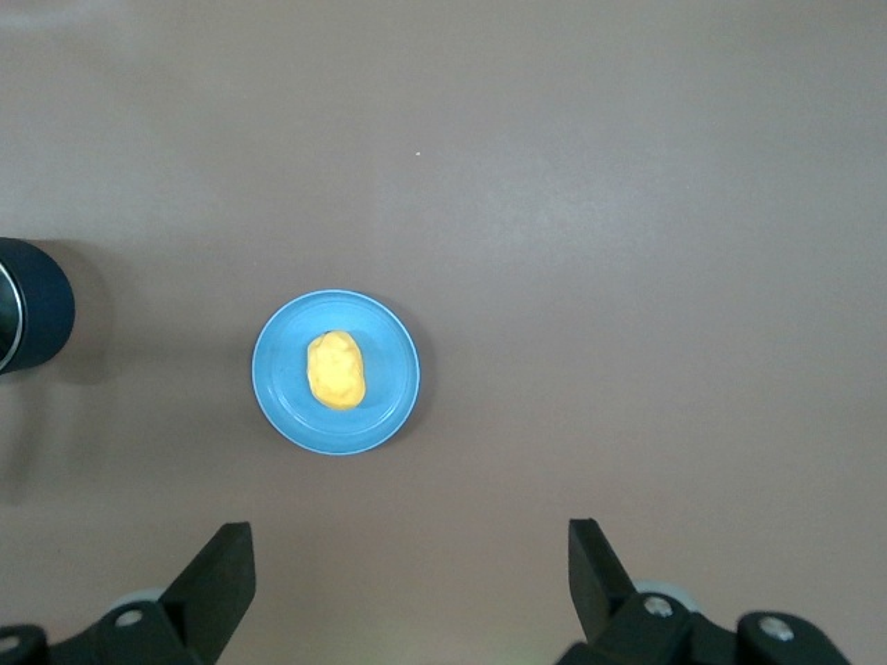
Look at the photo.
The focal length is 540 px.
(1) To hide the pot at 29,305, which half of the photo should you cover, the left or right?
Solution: Left
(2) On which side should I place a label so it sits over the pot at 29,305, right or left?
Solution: Left
